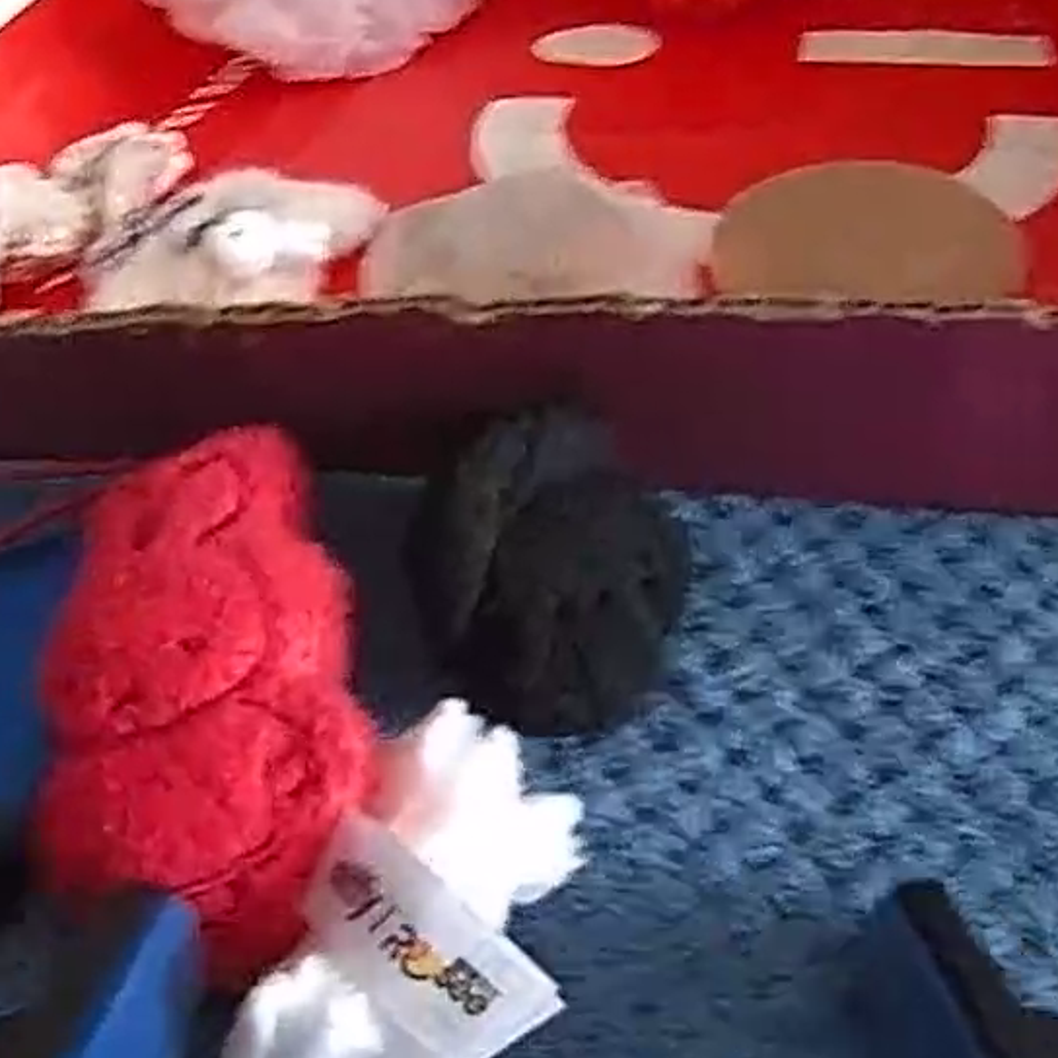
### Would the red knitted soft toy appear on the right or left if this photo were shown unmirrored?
Left.

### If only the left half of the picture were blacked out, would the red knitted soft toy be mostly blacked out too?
Yes.

